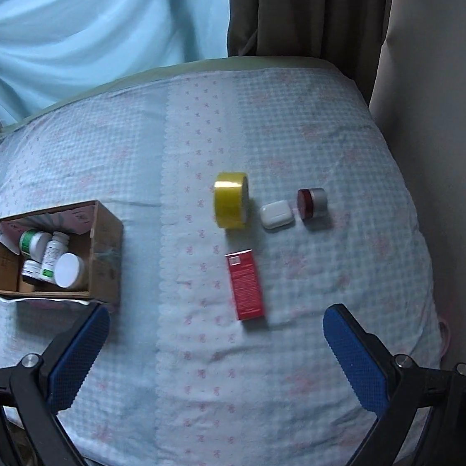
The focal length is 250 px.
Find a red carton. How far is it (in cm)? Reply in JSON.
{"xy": [242, 271], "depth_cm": 37.7}
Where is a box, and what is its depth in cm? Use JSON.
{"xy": [93, 228], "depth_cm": 37.3}
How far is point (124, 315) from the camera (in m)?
0.414
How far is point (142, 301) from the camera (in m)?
0.421
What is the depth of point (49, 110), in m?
0.689
